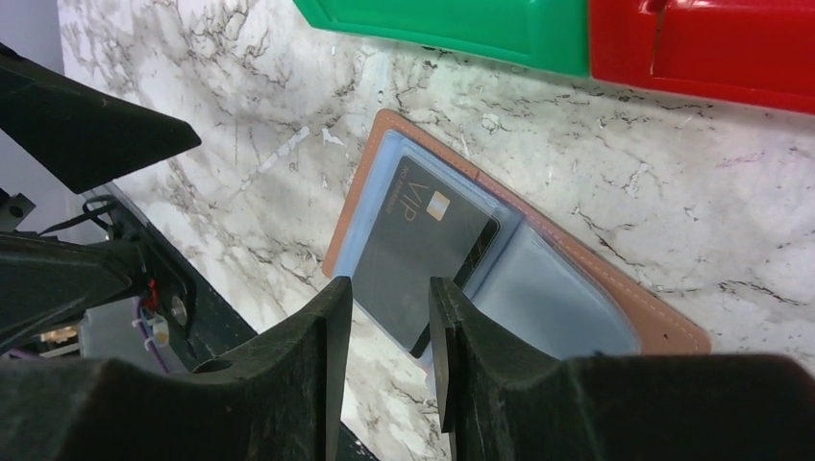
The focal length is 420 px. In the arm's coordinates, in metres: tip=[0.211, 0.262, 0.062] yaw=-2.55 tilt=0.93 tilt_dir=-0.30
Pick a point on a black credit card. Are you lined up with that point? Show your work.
Black credit card: pixel (433, 230)
Going straight down, the gripper lands at: (453, 261)
Gap right in the picture ~ -0.010 m
Gap up in the picture ~ 0.012 m
Picture right, in the arm's axes = (cos(yaw), sin(yaw)) = (cos(-2.55), sin(-2.55)) = (-0.830, -0.558)
Picture up, in the arm's axes = (-sin(yaw), cos(yaw)) = (0.558, -0.830)
Move = gap right * picture right + gap up * picture up = -0.010 * (-0.830, -0.558) + 0.012 * (0.558, -0.830) = (0.015, -0.004) m
Target = tip + move = (0.211, 0.262) + (0.015, -0.004) = (0.226, 0.258) m
Length of the move = sqrt(0.015**2 + (-0.004)**2) = 0.016 m
Lined up (within 0.02 m)? 0.016 < 0.02, so yes
